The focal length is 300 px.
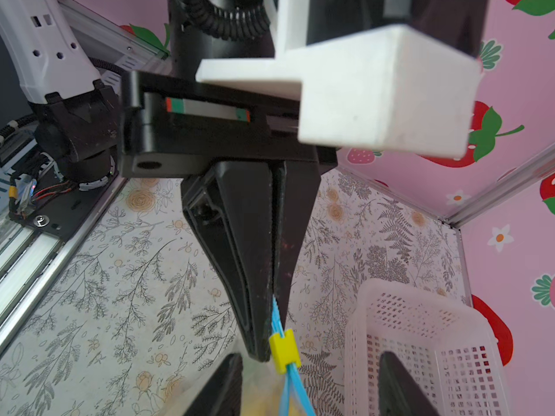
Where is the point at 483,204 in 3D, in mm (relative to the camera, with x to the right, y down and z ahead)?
(520, -8, 689)

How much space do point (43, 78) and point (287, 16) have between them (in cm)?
35.1

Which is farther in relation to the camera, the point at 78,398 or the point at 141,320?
the point at 141,320

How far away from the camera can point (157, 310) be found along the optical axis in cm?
41.5

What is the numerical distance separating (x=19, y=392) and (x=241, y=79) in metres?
0.414

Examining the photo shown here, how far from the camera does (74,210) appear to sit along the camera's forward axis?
0.435 meters

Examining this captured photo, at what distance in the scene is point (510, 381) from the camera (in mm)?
516

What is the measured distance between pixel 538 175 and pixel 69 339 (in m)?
0.864

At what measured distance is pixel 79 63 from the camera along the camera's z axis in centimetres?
33.9

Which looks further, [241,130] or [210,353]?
[210,353]

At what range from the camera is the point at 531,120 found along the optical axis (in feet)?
1.758

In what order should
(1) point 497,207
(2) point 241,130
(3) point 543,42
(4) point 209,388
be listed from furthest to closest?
(1) point 497,207
(3) point 543,42
(2) point 241,130
(4) point 209,388

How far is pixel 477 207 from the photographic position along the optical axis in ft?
2.306

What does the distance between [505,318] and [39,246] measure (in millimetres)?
799

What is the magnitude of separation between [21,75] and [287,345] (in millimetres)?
371

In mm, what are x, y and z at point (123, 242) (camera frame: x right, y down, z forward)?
(-212, 44, 443)

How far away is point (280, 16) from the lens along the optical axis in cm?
7.1

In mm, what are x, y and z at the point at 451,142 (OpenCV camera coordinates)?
(37, -13, 59)

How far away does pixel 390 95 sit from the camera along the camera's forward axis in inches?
1.93

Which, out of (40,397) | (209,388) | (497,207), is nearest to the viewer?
(209,388)

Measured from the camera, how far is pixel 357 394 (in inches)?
13.81

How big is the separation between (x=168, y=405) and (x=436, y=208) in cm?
72.0

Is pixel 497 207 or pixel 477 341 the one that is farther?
pixel 497 207
